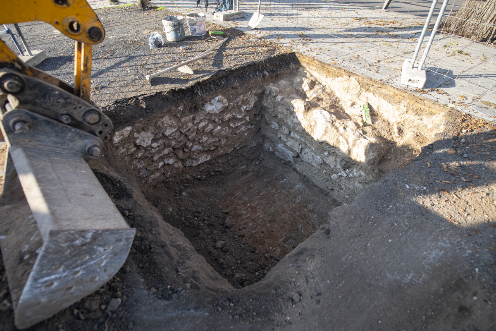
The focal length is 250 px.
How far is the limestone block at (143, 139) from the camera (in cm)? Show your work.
Endpoints: (150, 130), (140, 145)
Real span ≈ 30.8 cm
Span in the image = sqrt((150 - 140)^2 + (145 - 130)^2) = 18 px
Distance = focal length * real span / span in the image = 250 * 30.8 / 18 = 427.8 cm
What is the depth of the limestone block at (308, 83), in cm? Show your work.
Endpoints: (305, 77), (305, 91)
Real span ≈ 30.5 cm
Span in the image = 91 - 77 = 14 px
Distance = focal length * real span / span in the image = 250 * 30.5 / 14 = 544.6 cm
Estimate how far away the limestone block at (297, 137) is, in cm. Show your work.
Endpoints: (290, 133), (304, 140)
Real span ≈ 33.8 cm
Span in the image = sqrt((304 - 290)^2 + (140 - 133)^2) = 16 px
Distance = focal length * real span / span in the image = 250 * 33.8 / 16 = 528.1 cm
